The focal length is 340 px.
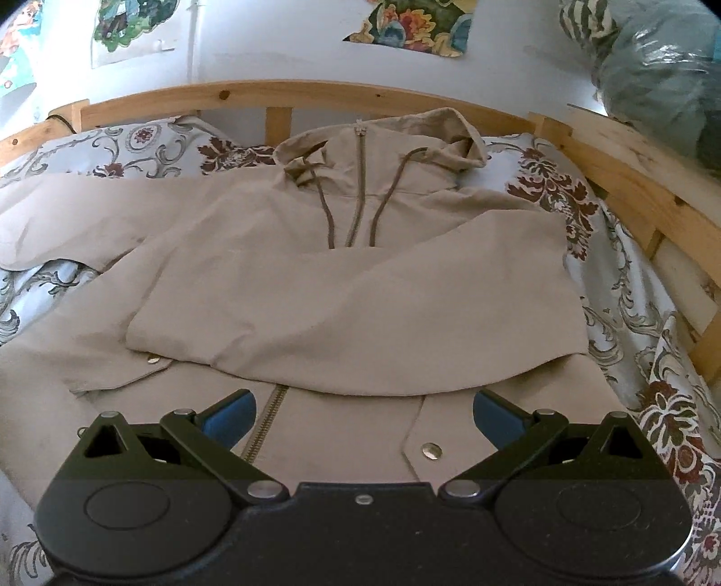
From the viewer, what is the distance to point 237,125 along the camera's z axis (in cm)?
53.7

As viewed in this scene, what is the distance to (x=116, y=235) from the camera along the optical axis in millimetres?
356

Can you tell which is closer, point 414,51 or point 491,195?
point 491,195

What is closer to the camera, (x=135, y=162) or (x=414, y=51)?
(x=135, y=162)

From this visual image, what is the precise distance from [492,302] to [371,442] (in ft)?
0.60

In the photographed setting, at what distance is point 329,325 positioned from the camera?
0.31 m

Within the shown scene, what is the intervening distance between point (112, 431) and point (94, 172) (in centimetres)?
54.9

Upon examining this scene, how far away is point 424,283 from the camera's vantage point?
344mm

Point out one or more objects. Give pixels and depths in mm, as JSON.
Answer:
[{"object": "beige hooded jacket", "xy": [315, 288], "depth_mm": 345}, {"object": "zipper", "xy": [266, 428], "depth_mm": 229}, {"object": "floral bedspread", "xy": [631, 315], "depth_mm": 302}]

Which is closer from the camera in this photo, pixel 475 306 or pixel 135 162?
pixel 475 306

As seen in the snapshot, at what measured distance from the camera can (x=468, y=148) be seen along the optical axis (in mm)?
426

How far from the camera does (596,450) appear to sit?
0.195 ft

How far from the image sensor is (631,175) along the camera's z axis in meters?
0.35

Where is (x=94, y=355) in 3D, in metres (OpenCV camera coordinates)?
(-0.249, 0.041, 0.234)

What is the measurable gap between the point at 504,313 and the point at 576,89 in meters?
0.62

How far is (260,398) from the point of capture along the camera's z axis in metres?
0.25

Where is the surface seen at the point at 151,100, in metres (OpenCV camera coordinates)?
(-0.428, -0.421, 0.470)

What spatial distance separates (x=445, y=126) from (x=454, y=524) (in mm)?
519
